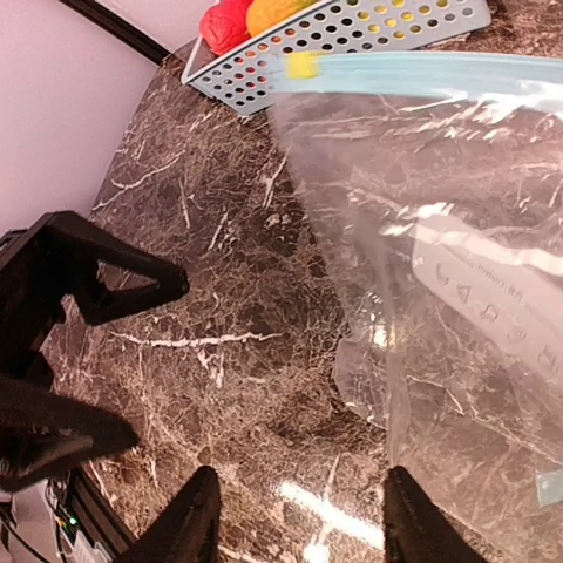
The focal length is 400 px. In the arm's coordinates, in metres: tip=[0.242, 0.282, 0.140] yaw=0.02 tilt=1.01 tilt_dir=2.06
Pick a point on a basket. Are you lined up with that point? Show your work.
Basket: at (333, 26)
Going straight down, the gripper lands at: (447, 459)
Gap right in the image ≈ -0.019 m
Gap up in the image ≈ 0.311 m
Image right, in the arm's axes = (cos(yaw), sin(yaw)) = (cos(0.02), sin(0.02)) = (1.000, 0.020)
Image up, in the arm's axes = (-sin(yaw), cos(yaw)) = (-0.020, 1.000)
Move = gap right × image right + gap up × image up = -0.019 × (1.000, 0.020) + 0.311 × (-0.020, 1.000) = (-0.025, 0.311) m
Goal = tip + move = (0.242, 0.282) + (-0.025, 0.311) = (0.217, 0.593) m
Length of the move = √((-0.025)² + 0.311²) = 0.312 m
Lined up (within 0.02 m)? 0.312 ≥ 0.02, so no
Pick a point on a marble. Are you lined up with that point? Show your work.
Marble: at (222, 378)
Going straight down, the gripper lands at: (447, 459)
Gap right in the image ≈ -0.174 m
Gap up in the image ≈ 0.064 m
Image right, in the arm's axes = (cos(yaw), sin(yaw)) = (cos(0.02), sin(0.02)) = (1.000, 0.020)
Image up, in the arm's axes = (-sin(yaw), cos(yaw)) = (-0.020, 1.000)
Move = gap right × image right + gap up × image up = -0.174 × (1.000, 0.020) + 0.064 × (-0.020, 1.000) = (-0.175, 0.061) m
Goal = tip + move = (0.242, 0.282) + (-0.175, 0.061) = (0.067, 0.343) m
Length of the move = √((-0.175)² + 0.061²) = 0.185 m
Lined up (within 0.02 m)? 0.185 ≥ 0.02, so no
